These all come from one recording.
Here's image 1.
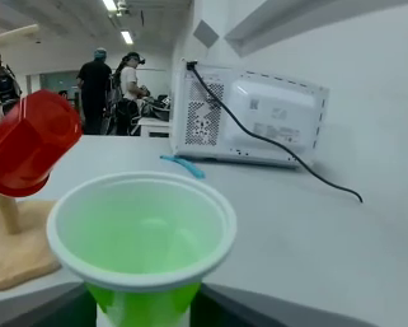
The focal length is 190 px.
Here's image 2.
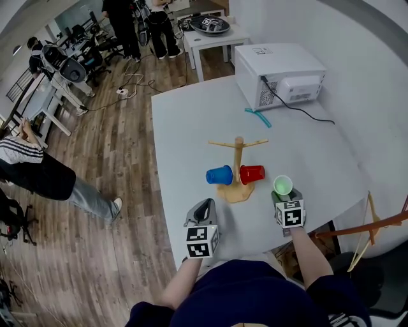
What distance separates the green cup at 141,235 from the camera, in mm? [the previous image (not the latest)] 95
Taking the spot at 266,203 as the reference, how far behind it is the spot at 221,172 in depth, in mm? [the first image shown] 125
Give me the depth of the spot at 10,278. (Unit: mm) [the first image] 89
